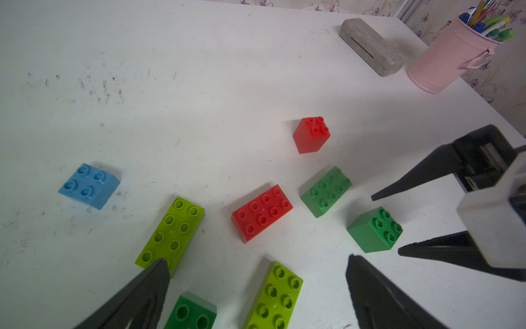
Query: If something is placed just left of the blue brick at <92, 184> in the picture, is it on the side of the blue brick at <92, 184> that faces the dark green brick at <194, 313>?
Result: no
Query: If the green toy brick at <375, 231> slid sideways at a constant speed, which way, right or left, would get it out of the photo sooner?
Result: right
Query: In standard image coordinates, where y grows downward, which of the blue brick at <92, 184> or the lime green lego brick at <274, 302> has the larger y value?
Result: the lime green lego brick
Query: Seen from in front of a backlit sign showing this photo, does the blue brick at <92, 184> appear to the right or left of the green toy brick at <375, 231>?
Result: left
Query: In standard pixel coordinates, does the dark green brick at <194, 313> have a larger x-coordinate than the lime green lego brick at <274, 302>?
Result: no
